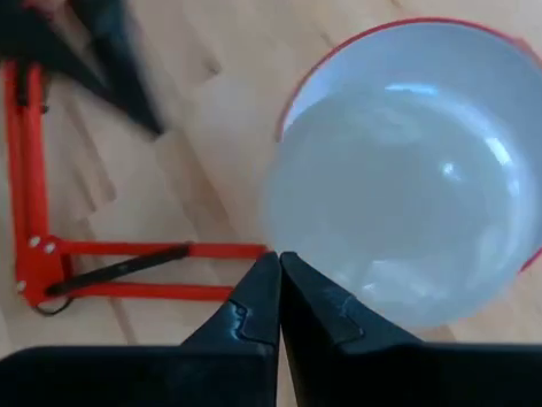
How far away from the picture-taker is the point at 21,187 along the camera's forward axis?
0.294 metres

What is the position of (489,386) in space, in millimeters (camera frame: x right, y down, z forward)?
(21, 18, 37)

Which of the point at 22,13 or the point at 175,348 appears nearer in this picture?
the point at 175,348

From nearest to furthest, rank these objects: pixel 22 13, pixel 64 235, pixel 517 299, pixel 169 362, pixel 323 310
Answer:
pixel 169 362 < pixel 323 310 < pixel 22 13 < pixel 517 299 < pixel 64 235

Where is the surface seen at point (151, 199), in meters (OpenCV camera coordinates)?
(-0.100, -0.003, 0.305)

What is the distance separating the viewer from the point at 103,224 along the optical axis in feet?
0.994

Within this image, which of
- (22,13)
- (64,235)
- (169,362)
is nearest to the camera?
(169,362)

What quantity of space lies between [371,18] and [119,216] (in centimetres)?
27.1

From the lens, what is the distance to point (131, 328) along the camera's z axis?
285mm

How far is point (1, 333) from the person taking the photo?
0.953ft

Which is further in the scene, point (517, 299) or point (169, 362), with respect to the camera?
point (517, 299)

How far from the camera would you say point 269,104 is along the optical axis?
314 millimetres

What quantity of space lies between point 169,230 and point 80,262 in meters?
0.079

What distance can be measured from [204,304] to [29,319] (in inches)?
5.85

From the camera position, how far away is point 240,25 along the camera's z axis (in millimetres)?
331

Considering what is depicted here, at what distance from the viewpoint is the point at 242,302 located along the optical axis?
0.073 meters

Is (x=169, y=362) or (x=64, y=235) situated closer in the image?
(x=169, y=362)

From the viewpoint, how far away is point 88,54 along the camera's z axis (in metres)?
0.148

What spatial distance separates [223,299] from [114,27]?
20.0 centimetres

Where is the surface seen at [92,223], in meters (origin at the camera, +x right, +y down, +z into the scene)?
(-0.150, 0.017, 0.304)

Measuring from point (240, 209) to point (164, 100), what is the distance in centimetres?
12.0

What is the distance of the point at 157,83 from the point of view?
325mm

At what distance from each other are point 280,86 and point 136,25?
151 millimetres
